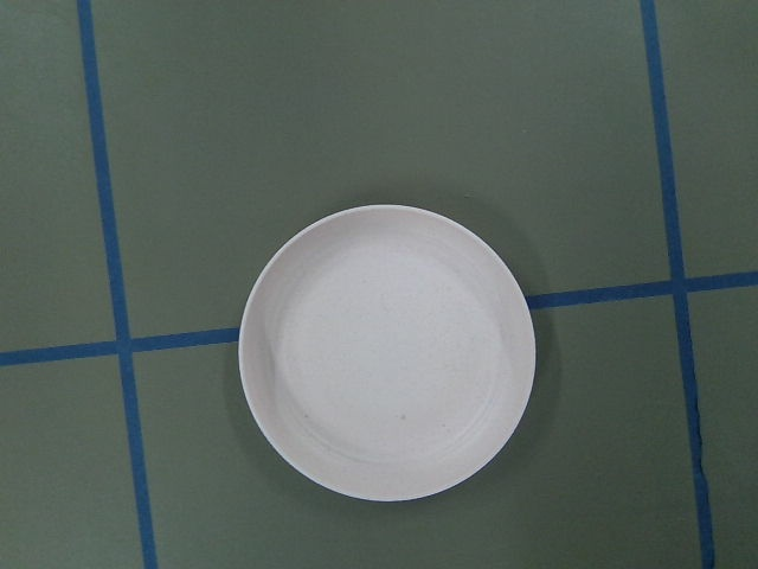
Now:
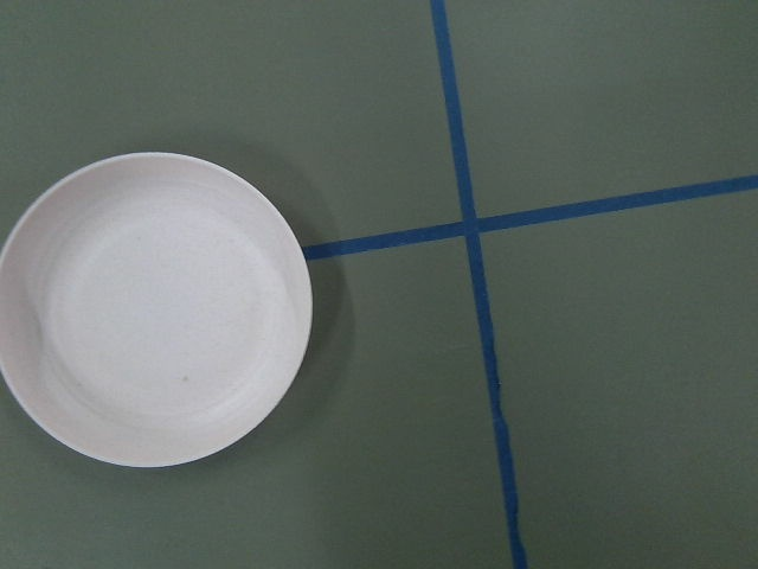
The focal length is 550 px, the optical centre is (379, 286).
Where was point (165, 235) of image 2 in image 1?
[390, 281]
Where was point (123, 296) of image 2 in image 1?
[349, 336]
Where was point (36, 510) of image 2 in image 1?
[255, 530]
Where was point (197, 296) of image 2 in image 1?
[416, 340]
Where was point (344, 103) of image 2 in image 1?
[561, 163]
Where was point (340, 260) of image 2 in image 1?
[550, 311]
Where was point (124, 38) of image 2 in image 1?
[359, 97]
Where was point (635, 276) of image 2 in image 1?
out of view
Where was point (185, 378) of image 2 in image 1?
[402, 416]
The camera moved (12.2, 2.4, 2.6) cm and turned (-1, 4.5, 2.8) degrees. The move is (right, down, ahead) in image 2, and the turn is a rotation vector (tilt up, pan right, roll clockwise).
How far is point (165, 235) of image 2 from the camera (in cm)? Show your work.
In image 1: (390, 281)
Lens distortion: small
With the camera's turn undone = (390, 281) rotated by (1, -4.5, -2.8) degrees = (346, 272)
Shift in x = 346 − 165 = 181 px
Pixels from centre = 346 − 379 = -33 px
Depth = (focal length × move right − pixels from centre × move ahead) ÷ shift = (550 × 12.2 − (-33) × 2.6) ÷ 181 = (6710 − (-85.8)) ÷ 181 = 6795.8 ÷ 181 = 37.5 cm
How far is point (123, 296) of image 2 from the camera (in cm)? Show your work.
In image 1: (349, 336)
Lens distortion: small
With the camera's turn undone = (349, 336) rotated by (1, -4.5, -2.8) degrees = (308, 329)
Shift in x = 308 − 123 = 185 px
Pixels from centre = 308 − 379 = -71 px
Depth = (focal length × move right − pixels from centre × move ahead) ÷ shift = (550 × 12.2 − (-71) × 2.6) ÷ 185 = (6710 − (-184.6)) ÷ 185 = 6894.6 ÷ 185 = 37.3 cm
